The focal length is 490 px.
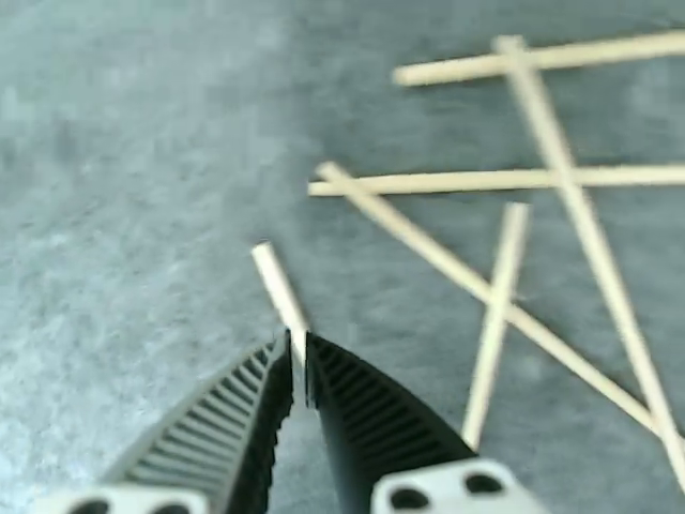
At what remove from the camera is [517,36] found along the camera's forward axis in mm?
126

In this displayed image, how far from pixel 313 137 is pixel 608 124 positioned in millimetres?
82

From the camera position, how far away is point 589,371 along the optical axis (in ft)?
0.59

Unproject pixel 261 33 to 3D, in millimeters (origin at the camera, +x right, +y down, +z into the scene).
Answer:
(-19, -58, 130)

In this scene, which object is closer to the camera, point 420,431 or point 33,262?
point 420,431

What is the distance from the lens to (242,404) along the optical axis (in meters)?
0.10

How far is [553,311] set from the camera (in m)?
0.17

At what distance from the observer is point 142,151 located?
14.7 centimetres

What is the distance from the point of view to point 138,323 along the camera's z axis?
0.570ft

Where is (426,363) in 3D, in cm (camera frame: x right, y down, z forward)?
(3.5, 4.2, 18.0)

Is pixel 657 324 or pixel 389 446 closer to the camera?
pixel 389 446

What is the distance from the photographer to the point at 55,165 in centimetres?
15.0

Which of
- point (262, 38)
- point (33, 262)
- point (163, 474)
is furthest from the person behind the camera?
point (33, 262)

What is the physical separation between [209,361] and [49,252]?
0.215 feet

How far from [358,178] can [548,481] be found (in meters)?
0.16

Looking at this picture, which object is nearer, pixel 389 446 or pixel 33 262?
pixel 389 446

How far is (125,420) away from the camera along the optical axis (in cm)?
19.5

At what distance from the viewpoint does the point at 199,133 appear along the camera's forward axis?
143 mm

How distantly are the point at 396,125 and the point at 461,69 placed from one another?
2.2 centimetres

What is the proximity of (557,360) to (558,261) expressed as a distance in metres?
0.04

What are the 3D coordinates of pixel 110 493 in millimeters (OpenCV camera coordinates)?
(-32, 35, 71)

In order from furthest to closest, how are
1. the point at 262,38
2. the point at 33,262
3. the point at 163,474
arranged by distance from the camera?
the point at 33,262 > the point at 262,38 > the point at 163,474

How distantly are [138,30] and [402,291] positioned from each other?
111 millimetres
